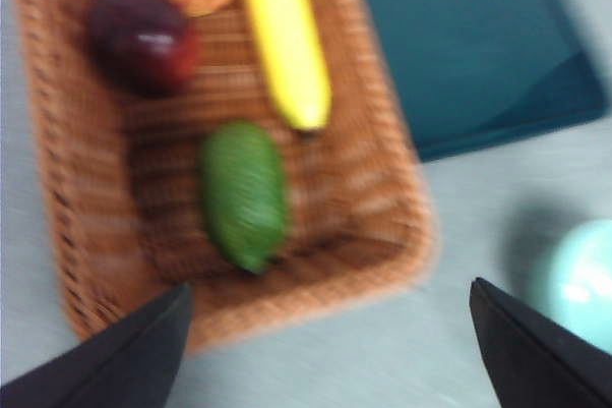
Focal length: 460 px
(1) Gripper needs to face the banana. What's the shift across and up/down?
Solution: left: 3.2cm and up: 5.6cm
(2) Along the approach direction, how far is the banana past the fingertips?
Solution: 20.9cm
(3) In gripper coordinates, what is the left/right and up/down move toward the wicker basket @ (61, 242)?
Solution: left: 13.0cm and down: 3.3cm
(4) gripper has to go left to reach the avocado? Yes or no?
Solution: yes
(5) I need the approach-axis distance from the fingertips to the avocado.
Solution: 13.1cm
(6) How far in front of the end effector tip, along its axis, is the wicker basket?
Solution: 9.2cm
